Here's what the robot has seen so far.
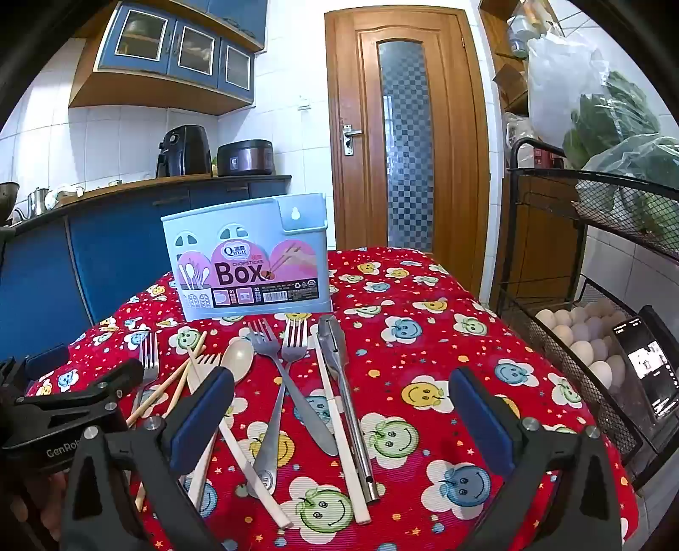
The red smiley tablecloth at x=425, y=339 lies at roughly 22.7 cm from the camera.
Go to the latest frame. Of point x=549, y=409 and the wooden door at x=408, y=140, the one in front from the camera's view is point x=549, y=409.
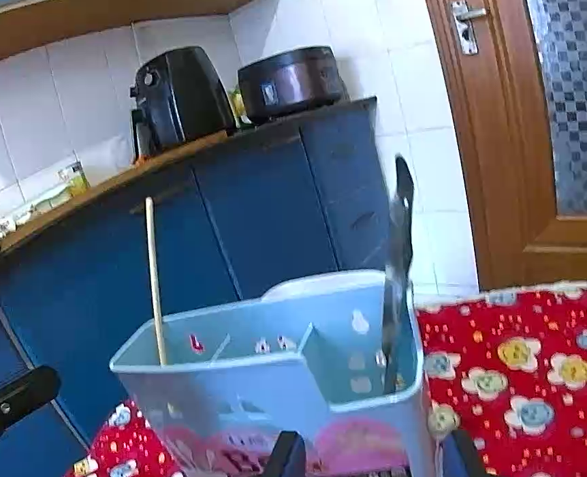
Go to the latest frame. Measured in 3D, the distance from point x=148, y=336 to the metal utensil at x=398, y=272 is 18.4 cm.
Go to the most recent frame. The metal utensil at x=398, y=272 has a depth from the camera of 21.1 cm.
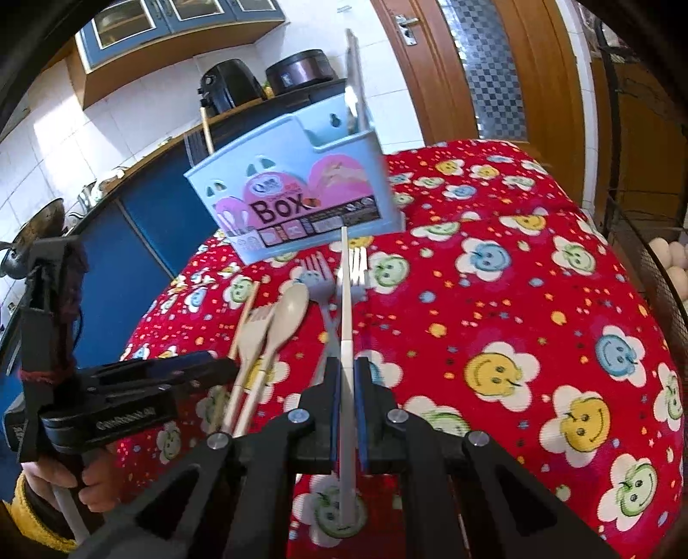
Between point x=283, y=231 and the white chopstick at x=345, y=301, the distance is 13.0 cm.
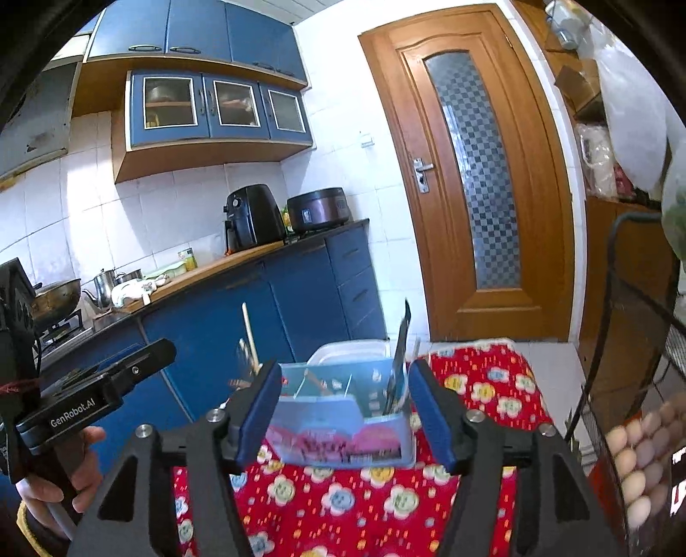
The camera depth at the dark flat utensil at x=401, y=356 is 26.9 cm.
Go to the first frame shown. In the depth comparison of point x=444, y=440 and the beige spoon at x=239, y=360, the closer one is point x=444, y=440.
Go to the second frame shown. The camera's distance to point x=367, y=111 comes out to 140.1 cm.
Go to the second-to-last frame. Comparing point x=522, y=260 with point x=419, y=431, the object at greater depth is point x=522, y=260.
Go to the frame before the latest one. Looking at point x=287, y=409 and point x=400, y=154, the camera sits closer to point x=287, y=409.
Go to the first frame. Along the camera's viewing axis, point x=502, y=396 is 14.4 cm out.
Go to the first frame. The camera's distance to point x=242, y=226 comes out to 24.4 cm.
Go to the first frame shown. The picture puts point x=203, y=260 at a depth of 25.3 cm.
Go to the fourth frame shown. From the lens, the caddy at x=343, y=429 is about 25.3 cm away.
